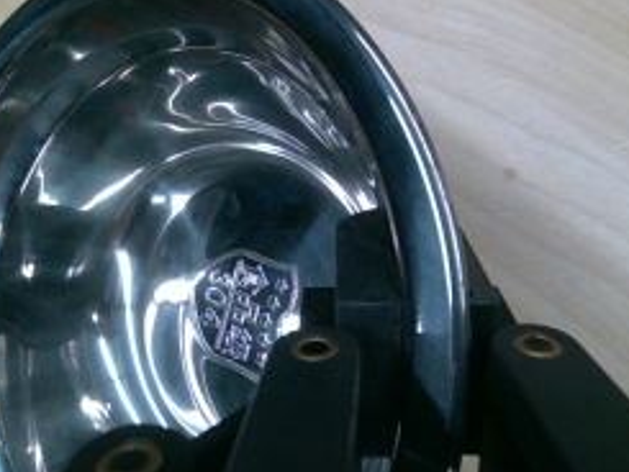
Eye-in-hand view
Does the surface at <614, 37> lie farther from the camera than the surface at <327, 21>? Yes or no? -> Yes.
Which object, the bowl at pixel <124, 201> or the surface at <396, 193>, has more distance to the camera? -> The bowl at pixel <124, 201>.
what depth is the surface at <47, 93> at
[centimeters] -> 15.9 centimetres.
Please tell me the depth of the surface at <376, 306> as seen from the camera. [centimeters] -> 7.9 centimetres.
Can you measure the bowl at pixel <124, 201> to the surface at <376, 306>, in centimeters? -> 11.6 centimetres.
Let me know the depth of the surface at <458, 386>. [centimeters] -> 7.5 centimetres.
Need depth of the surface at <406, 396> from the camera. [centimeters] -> 7.8 centimetres.
